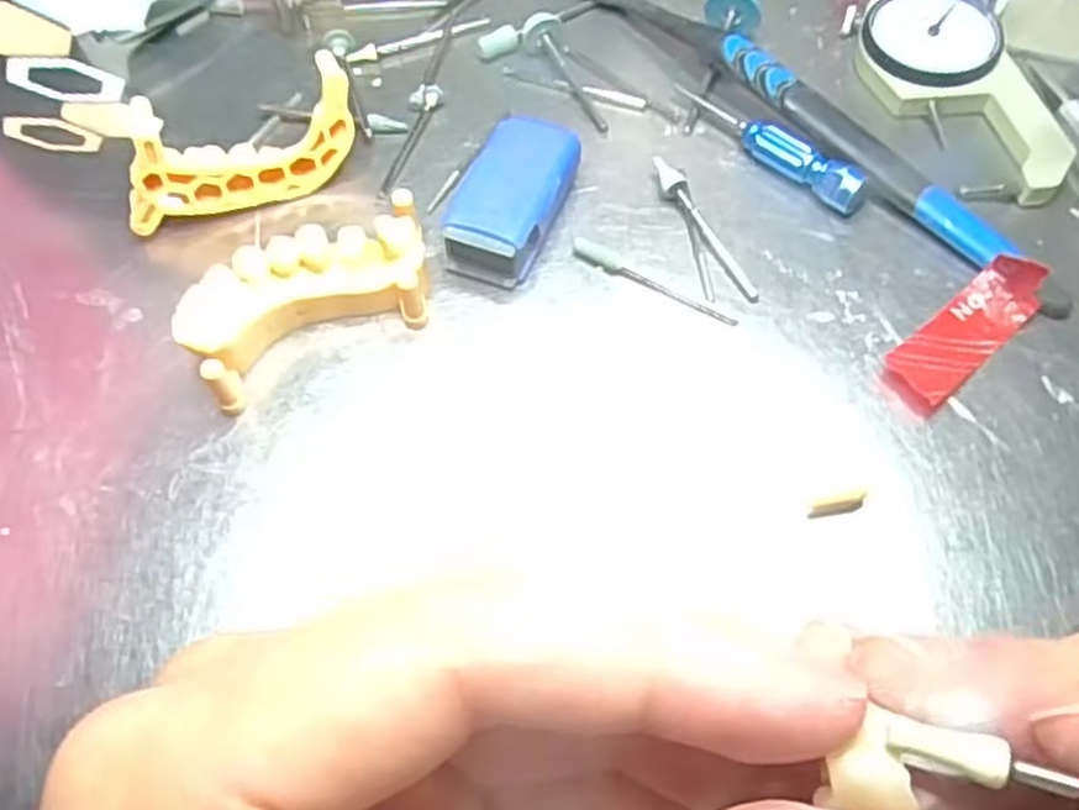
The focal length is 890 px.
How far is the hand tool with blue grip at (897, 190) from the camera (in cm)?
23.4
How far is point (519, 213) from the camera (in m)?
0.222
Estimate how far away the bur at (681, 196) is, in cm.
23.1
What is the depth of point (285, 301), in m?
0.205
